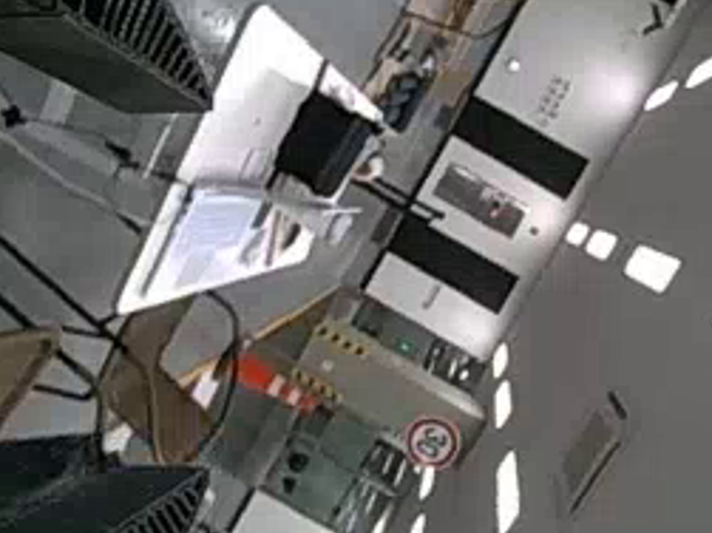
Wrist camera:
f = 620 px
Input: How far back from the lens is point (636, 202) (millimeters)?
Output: around 6247mm
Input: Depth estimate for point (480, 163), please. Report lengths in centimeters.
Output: around 930.0cm
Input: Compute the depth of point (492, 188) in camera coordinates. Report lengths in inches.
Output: around 365.8in
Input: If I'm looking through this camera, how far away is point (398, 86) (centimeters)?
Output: around 491.7cm
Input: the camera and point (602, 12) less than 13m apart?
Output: yes
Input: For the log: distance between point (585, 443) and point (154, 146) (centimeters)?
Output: around 338.4cm
